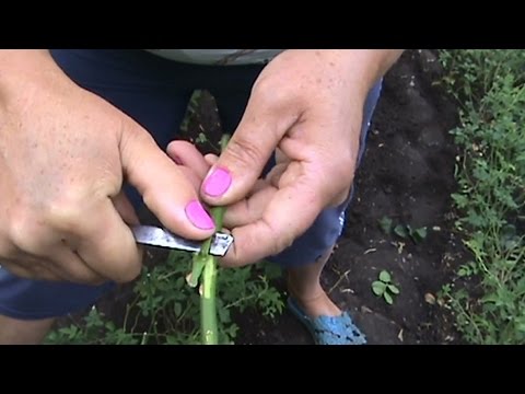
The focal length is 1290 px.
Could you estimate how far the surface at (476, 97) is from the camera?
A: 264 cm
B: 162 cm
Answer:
A
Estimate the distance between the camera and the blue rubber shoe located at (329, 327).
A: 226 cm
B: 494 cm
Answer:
A
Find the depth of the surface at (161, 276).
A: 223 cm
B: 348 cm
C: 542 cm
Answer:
A
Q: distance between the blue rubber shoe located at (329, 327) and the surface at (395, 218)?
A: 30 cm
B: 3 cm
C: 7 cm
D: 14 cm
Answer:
A
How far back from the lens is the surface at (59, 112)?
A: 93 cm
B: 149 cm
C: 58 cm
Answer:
B
